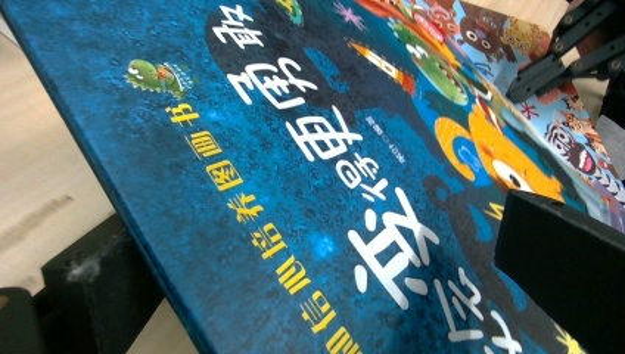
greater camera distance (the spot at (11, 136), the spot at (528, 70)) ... the spot at (528, 70)
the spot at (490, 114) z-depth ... 228 mm
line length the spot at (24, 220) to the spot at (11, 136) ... 51 mm
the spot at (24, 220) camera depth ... 164 mm
